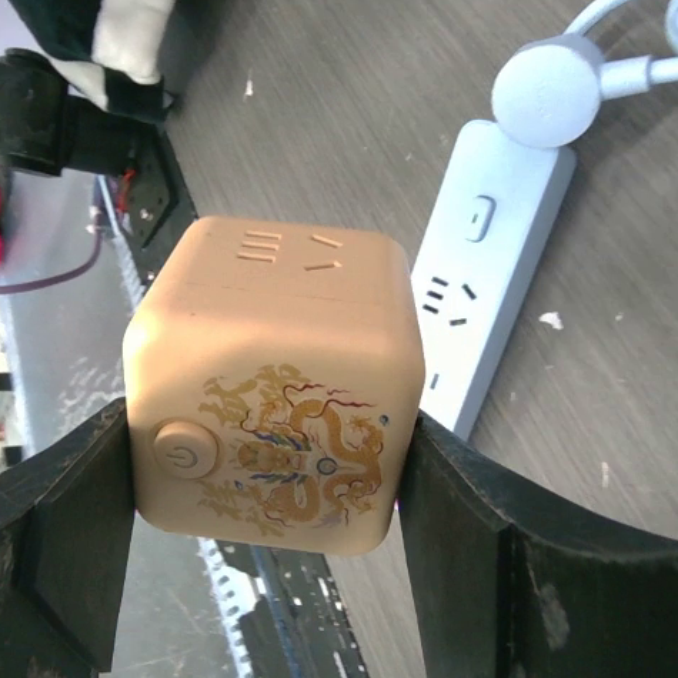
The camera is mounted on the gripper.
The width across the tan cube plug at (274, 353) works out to 5.4cm.
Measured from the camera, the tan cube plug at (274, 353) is 10.8cm away.
